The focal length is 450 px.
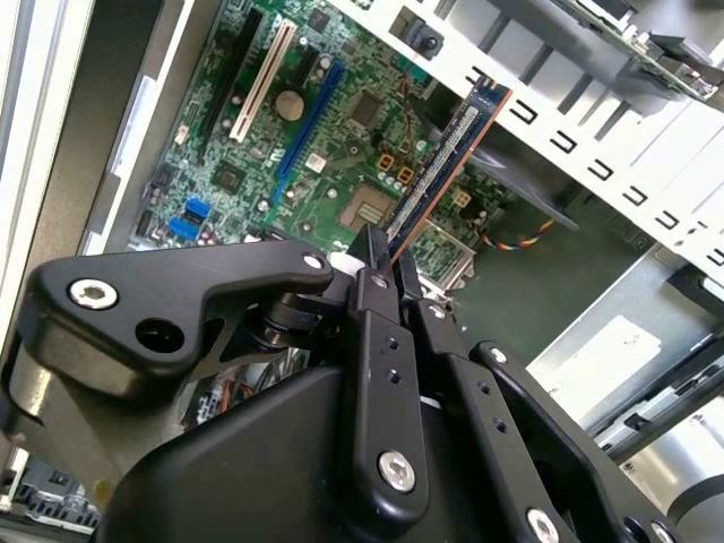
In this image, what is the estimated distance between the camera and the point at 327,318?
105mm

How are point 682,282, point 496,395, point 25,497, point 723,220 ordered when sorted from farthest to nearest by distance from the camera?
point 723,220
point 25,497
point 682,282
point 496,395

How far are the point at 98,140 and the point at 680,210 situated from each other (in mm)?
251

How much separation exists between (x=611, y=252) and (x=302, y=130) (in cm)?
21.7

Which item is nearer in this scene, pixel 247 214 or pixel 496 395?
pixel 496 395

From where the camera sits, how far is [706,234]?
204mm

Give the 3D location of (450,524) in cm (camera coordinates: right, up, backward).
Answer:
(1.3, -3.8, -6.6)

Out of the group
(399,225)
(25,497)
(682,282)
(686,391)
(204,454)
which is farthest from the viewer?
(25,497)

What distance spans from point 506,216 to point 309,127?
170mm

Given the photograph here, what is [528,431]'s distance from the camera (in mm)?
100

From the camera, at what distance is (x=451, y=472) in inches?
2.99

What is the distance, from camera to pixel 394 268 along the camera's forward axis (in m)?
0.143

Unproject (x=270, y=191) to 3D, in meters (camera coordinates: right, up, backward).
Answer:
(-0.071, 0.062, -0.352)

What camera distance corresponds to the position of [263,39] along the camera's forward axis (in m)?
0.298

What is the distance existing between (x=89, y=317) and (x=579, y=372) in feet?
0.894

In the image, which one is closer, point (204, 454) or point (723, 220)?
point (204, 454)

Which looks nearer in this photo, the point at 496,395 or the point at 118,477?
the point at 118,477

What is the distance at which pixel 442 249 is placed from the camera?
38.1cm

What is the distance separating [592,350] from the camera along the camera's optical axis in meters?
0.260

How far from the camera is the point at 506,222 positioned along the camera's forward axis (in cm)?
35.7

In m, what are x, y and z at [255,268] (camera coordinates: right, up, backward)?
(-0.022, 0.000, -0.093)

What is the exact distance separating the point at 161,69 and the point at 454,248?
0.878ft

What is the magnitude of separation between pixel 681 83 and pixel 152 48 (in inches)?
10.84
